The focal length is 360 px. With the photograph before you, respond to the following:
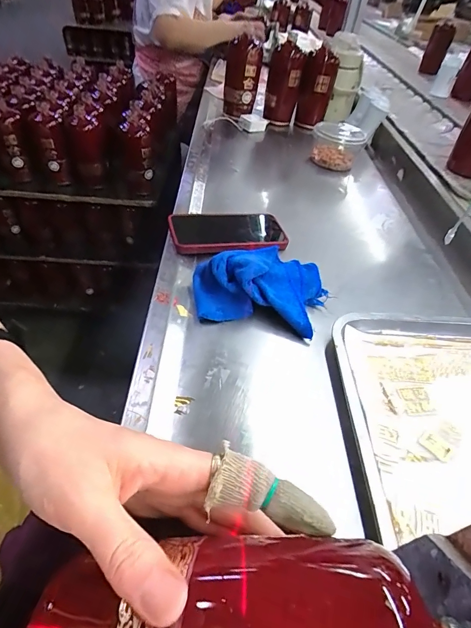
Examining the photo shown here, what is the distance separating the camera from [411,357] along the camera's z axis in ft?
1.314

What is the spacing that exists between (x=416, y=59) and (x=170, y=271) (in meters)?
2.056

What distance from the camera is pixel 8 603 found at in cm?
20.1

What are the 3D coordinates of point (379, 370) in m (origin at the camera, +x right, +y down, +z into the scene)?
(0.153, 0.060, 0.382)

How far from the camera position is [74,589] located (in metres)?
0.170

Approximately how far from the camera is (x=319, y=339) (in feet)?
1.350

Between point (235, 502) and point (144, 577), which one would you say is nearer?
point (144, 577)

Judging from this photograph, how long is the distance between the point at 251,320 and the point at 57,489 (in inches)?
11.58

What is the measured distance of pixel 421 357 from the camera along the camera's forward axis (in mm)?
400

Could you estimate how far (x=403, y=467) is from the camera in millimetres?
313

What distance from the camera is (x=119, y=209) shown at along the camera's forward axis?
40.00 inches

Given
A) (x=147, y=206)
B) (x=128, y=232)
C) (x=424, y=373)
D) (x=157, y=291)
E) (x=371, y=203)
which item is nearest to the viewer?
(x=424, y=373)

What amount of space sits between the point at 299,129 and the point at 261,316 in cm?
75.1

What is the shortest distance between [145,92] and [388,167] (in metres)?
0.695

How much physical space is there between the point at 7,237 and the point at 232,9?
2.012m

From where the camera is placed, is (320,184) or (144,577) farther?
(320,184)

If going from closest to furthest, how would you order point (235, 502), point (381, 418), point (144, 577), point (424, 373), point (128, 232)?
point (144, 577) < point (235, 502) < point (381, 418) < point (424, 373) < point (128, 232)

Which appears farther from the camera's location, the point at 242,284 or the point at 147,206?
the point at 147,206

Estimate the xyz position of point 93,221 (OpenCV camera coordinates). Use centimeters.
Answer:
(-42.0, -27.3, 106.1)

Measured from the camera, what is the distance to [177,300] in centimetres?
42.3

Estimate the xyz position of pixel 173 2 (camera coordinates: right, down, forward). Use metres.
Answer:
(-0.188, -0.943, 1.089)

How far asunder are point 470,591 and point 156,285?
1.237ft

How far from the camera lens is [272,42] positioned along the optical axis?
145.8 cm
